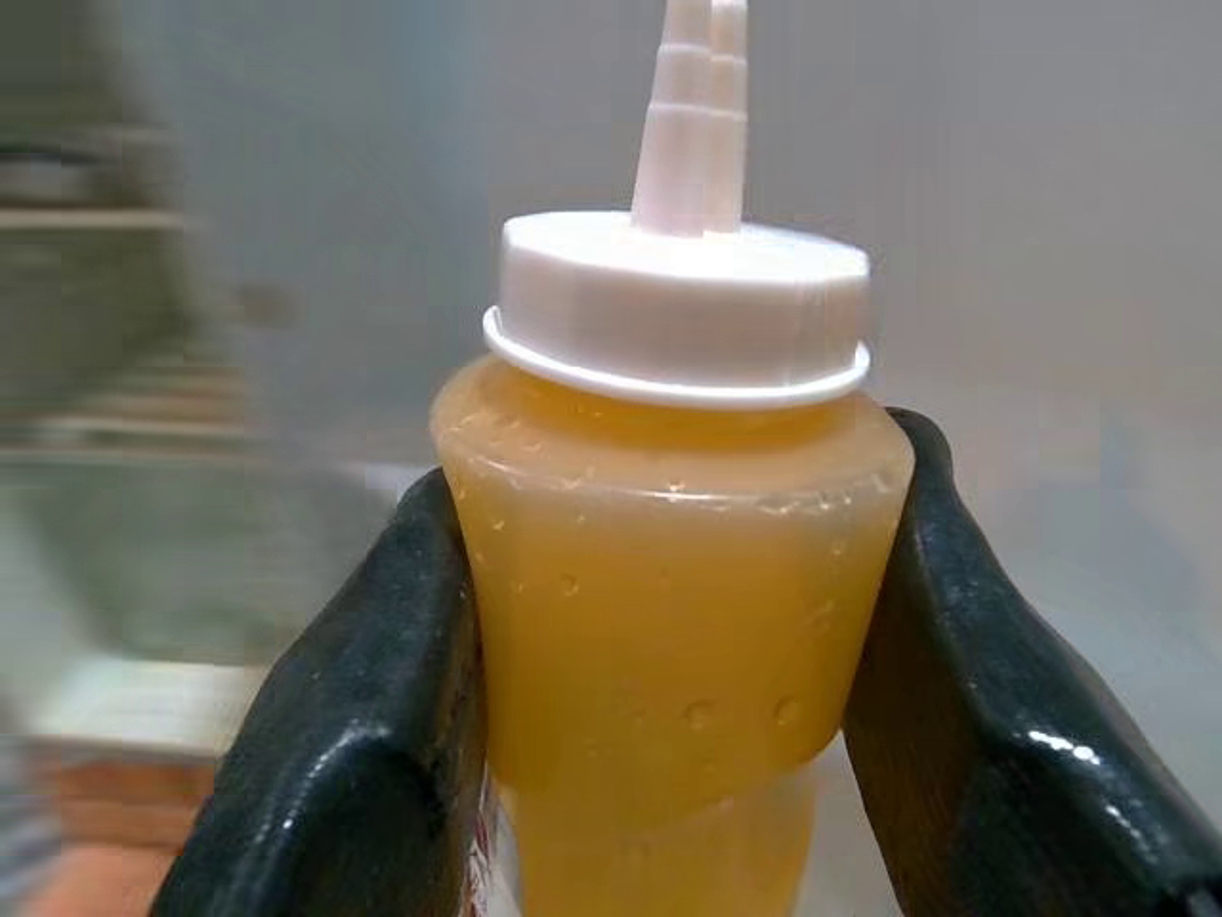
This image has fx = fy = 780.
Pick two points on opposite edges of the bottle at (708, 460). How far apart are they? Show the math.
Real size ~ 4.1 cm
Edge pixels: (456, 505), (898, 428)
Apparent size = sqrt((898 - 456)**2 + (505 - 428)**2) = 449 px
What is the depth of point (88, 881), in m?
0.769
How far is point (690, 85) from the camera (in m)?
0.062
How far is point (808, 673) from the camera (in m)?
0.069
